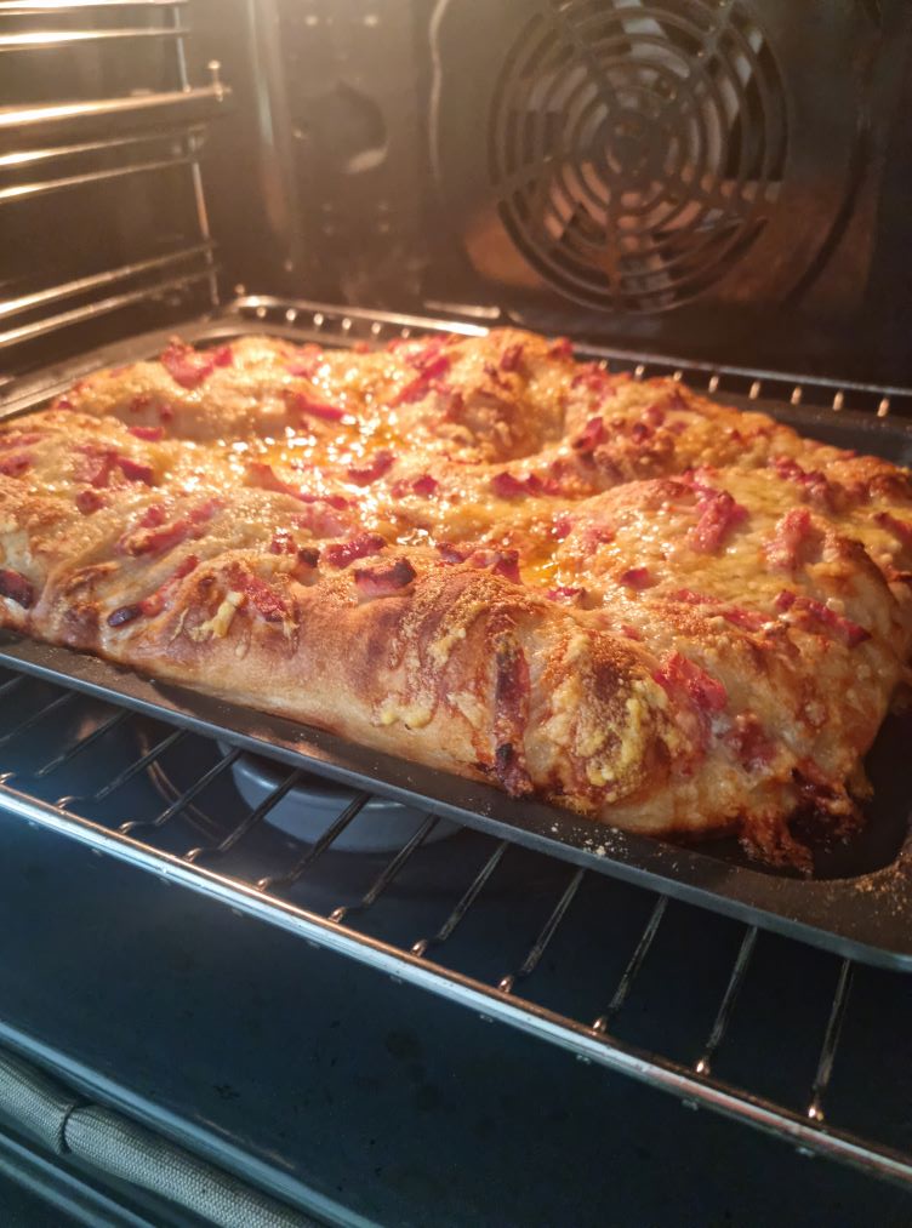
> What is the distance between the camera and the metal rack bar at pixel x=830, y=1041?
Approx. 36 centimetres
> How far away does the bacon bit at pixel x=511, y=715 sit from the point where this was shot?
Approx. 43 centimetres
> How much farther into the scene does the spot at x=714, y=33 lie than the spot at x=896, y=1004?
Approx. 16 centimetres
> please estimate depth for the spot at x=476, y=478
Approx. 55 centimetres
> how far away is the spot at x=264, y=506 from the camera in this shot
Approx. 52 centimetres
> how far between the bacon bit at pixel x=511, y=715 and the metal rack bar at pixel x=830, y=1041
Approx. 12 centimetres
